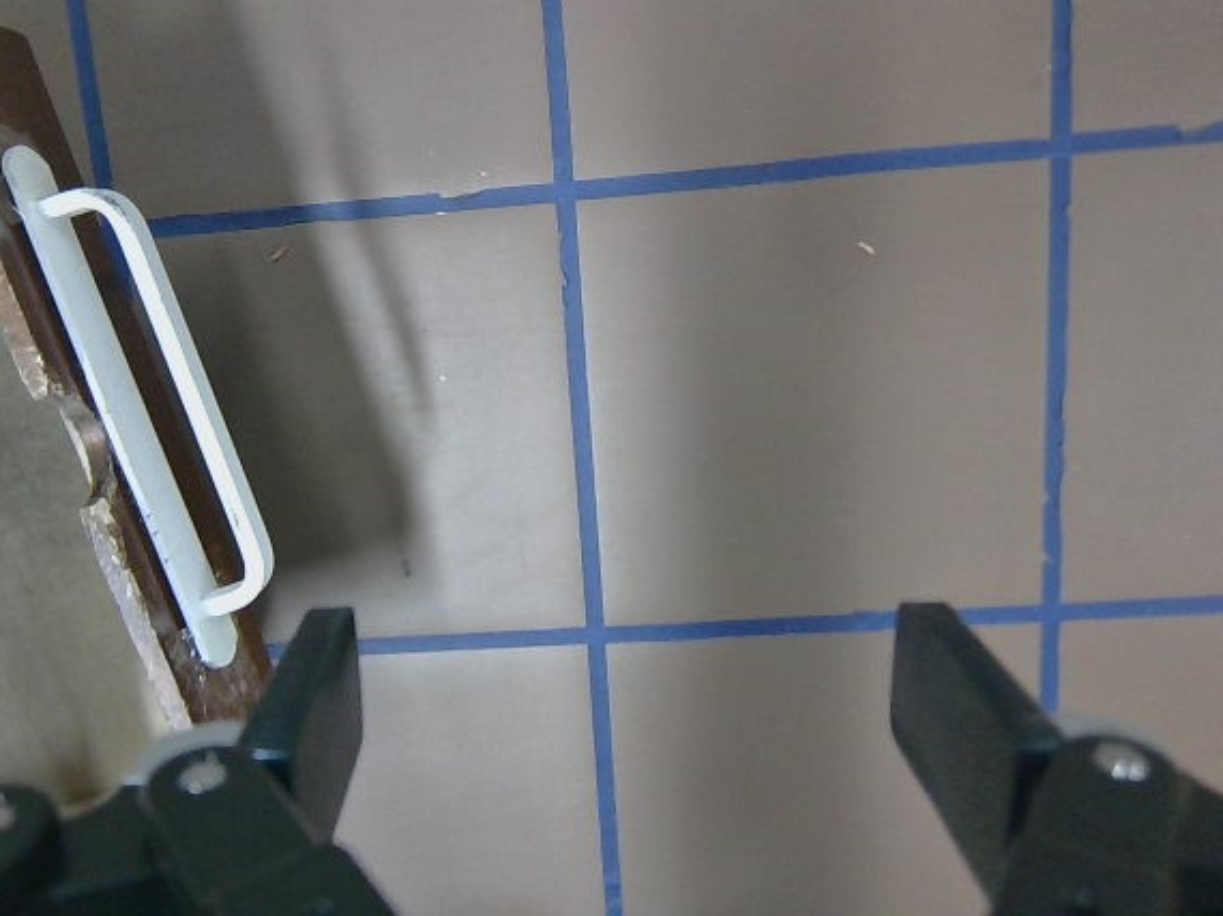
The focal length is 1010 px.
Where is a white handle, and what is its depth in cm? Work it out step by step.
Location: (48, 209)
Endpoints: (71, 189), (237, 608)
Size in pixels = √((237 - 71)² + (608 - 189)²) = 451 px
Physical size ≈ 16.4 cm
Depth = focal length · physical size / size in pixels = 1010 · 16.4 / 451 = 36.7 cm
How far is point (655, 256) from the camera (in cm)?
50.3
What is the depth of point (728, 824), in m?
0.562
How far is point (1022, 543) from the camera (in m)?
0.520
